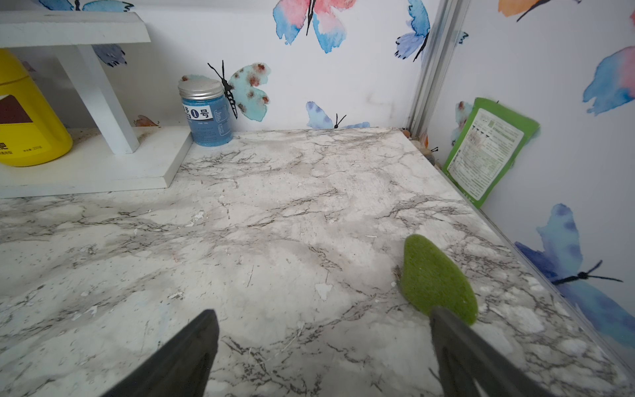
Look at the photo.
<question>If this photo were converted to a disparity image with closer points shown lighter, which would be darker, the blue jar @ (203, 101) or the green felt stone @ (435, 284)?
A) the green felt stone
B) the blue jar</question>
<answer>B)</answer>
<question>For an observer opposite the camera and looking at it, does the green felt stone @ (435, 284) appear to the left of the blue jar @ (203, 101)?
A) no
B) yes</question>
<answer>B)</answer>
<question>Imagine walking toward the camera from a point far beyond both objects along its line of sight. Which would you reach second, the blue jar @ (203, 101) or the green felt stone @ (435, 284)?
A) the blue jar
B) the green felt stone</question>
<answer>B)</answer>
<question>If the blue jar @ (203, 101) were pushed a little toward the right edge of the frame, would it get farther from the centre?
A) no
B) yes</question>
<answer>A)</answer>
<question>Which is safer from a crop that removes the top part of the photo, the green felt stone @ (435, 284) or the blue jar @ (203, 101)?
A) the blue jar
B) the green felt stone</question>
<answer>B)</answer>
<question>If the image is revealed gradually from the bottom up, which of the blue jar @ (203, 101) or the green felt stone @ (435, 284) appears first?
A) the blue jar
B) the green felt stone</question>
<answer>B)</answer>
